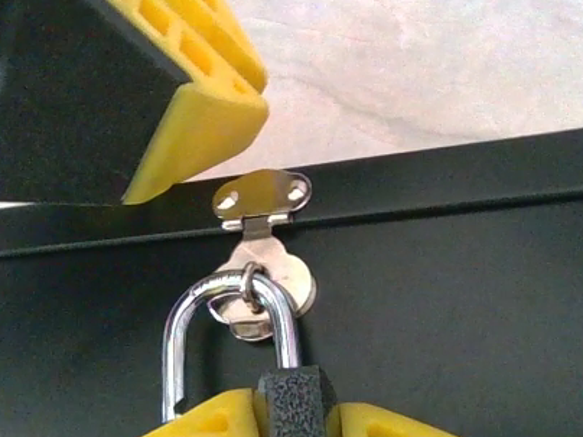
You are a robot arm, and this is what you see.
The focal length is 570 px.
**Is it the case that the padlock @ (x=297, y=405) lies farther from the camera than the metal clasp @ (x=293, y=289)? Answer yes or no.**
no

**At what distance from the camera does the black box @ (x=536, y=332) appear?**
around 9.7 centimeters

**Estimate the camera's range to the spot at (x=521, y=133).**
around 31.6 centimeters

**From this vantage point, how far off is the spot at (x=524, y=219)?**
around 10.6 centimeters

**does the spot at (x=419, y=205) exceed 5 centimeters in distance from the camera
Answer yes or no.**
yes

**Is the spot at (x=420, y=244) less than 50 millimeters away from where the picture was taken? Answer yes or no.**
no

